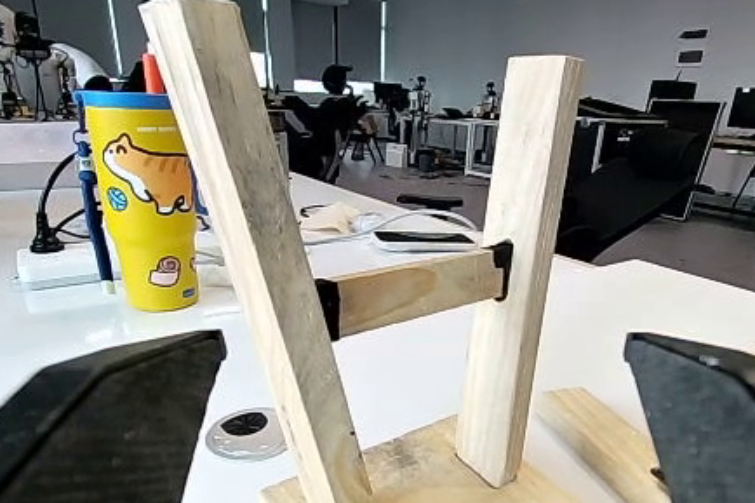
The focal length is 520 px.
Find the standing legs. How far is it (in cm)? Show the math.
Location: (519, 275)
Edges: (485, 479), (547, 55)
Span in pixels = sqrt((547 - 485)^2 + (479 - 55)^2) = 429 px
True span ≈ 21.3 cm
Depth = focal length * true span / span in pixels = 520 * 21.3 / 429 = 25.8 cm
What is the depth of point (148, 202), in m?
0.50
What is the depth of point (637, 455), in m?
0.32
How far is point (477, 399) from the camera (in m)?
0.28
